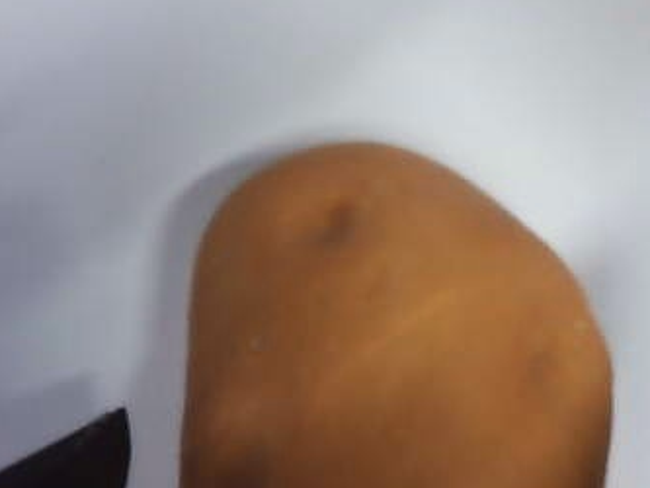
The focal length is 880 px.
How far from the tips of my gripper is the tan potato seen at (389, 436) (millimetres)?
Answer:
20
